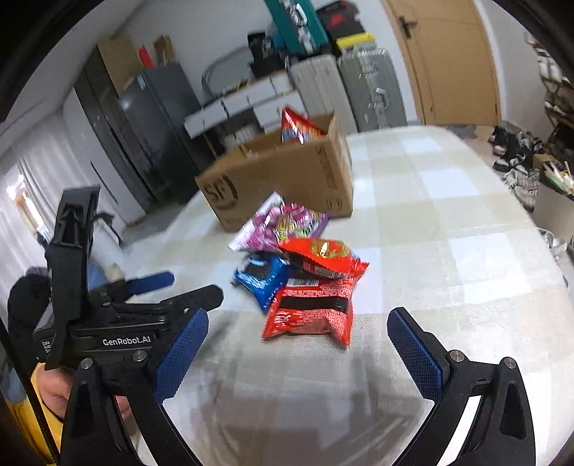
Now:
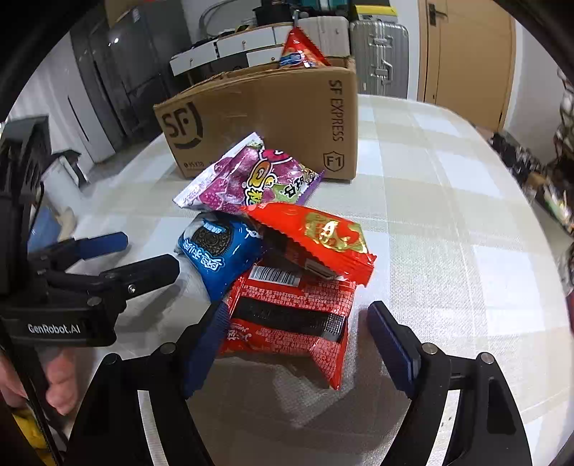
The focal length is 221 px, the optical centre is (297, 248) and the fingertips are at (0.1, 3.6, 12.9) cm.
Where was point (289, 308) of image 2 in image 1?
[312, 298]
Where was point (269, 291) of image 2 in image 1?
[300, 291]
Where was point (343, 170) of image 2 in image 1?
[342, 209]
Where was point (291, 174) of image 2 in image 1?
[305, 218]
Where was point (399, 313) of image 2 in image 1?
[391, 296]
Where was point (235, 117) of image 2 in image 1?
[259, 183]
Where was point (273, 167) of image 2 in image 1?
[292, 216]
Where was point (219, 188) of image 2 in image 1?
[259, 236]
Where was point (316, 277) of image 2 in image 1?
[326, 278]
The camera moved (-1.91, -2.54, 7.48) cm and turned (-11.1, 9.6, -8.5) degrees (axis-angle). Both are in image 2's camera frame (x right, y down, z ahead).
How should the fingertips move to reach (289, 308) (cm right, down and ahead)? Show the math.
Match in image 1: (312, 298)
Lens distortion: small
Corrected for the turn = (312, 298) rotated by (11.1, -9.6, 8.5) degrees = (271, 253)
Shift in y = 253 - 308 = -55 px
Pixels from centre = 253 - 248 = 5 px
Depth = (focal length × move down - pixels from centre × move ahead) / shift = (221 × (-2.54) - 5 × 7.48) / (-55) = (-561.34 - 37.4) / (-55) = -598.74 / (-55) = 10.9 cm
Right of the camera = (x - centre x) × depth / focal length = (289 - 297) × 10.9 / 221 = -0.4 cm
Down from the camera = (y - centre y) × depth / focal length = (308 - 248) × 10.9 / 221 = 3.0 cm
Offset = (right, down, depth) - fingertips = (-0.4, 3.0, 10.9) - (0.1, 3.6, 12.9) = (-0.5, -0.6, -2.0) cm
Between the fingers? maybe
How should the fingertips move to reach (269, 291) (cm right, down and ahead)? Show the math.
Match in image 1: (300, 291)
Lens distortion: small
Corrected for the turn = (300, 291) rotated by (11.1, -9.6, 8.5) degrees = (260, 245)
Shift in y = 245 - 291 = -46 px
Pixels from centre = 245 - 248 = -3 px
Depth = (focal length × move down - pixels from centre × move ahead) / shift = (221 × (-2.54) - (-3) × 7.48) / (-46) = (-561.34 - (-22.44)) / (-46) = -538.9 / (-46) = 11.7 cm
Right of the camera = (x - centre x) × depth / focal length = (269 - 297) × 11.7 / 221 = -1.5 cm
Down from the camera = (y - centre y) × depth / focal length = (291 - 248) × 11.7 / 221 = 2.3 cm
Offset = (right, down, depth) - fingertips = (-1.5, 2.3, 11.7) - (0.1, 3.6, 12.9) = (-1.6, -1.3, -1.2) cm
Between the fingers? maybe
